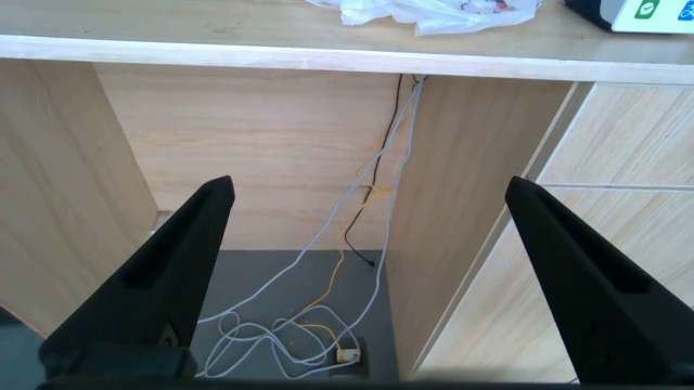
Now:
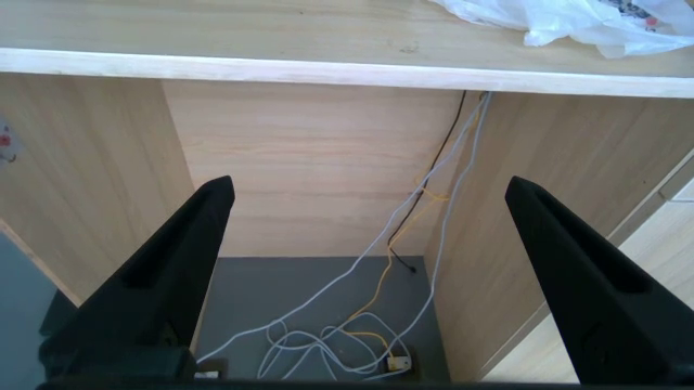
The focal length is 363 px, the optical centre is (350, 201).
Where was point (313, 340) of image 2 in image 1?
[264, 332]
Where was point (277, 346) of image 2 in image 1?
[227, 337]
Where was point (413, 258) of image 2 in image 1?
[372, 252]
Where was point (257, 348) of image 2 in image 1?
[207, 339]
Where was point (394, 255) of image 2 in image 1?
[351, 248]
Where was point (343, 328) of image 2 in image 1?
[295, 320]
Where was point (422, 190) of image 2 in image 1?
[369, 183]
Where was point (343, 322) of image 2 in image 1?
[295, 314]
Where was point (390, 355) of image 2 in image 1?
[339, 347]
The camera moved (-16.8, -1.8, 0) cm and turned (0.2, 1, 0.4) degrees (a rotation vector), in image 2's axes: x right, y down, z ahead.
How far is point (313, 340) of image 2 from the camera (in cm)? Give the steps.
Same point in image 1: (264, 332)
Lens distortion: small
Corrected for the turn = (264, 332) rotated by (-0.2, -1, -0.4) degrees = (258, 335)
Parallax in x = 258 - 313 = -55 px
Pixels from centre = 258 - 350 = -92 px
Depth = (focal length * move right - pixels from centre * move ahead) / parallax = (363 * (-16.8) - (-92) * 0) / (-55) = (-6098.4 - 0) / (-55) = -6098.4 / (-55) = 110.9 cm
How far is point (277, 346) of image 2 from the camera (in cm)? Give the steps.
Same point in image 1: (227, 337)
Lens distortion: small
Corrected for the turn = (227, 337) rotated by (-0.2, -1, -0.4) degrees = (221, 340)
Parallax in x = 221 - 277 = -56 px
Pixels from centre = 221 - 350 = -129 px
Depth = (focal length * move right - pixels from centre * move ahead) / parallax = (363 * (-16.8) - (-129) * 0) / (-56) = (-6098.4 - 0) / (-56) = -6098.4 / (-56) = 108.9 cm
